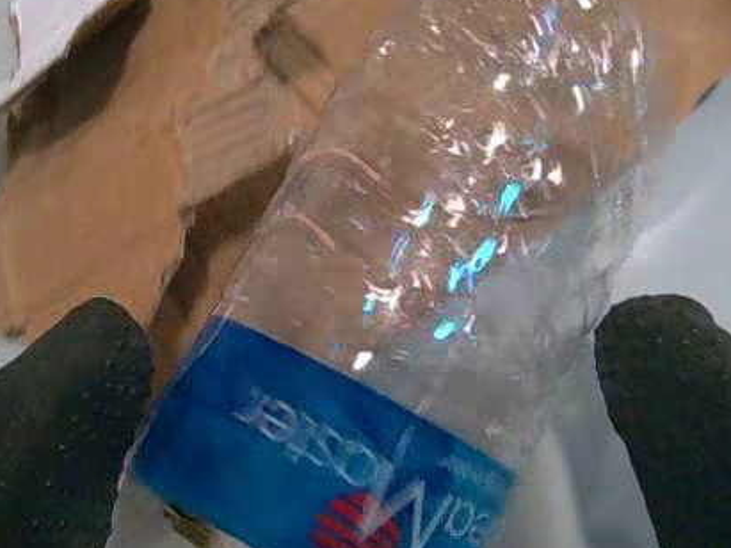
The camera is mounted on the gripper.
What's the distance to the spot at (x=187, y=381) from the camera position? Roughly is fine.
4 inches.
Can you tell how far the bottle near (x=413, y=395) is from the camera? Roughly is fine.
3 inches.
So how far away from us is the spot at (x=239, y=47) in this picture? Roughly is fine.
6 inches.
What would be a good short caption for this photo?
Clear plastic bottle between gripper fingers
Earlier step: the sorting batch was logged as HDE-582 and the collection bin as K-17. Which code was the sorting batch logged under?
The sorting batch was logged as HDE-582.
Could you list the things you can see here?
Clear plastic bottle, blue label, brown cardboard, two dark gripper fingers
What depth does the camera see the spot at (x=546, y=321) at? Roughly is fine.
4 inches.
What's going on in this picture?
A shiny, clear plastic bottle with a blue label sits between two dark gripper fingers, with torn brown cardboard behind it.
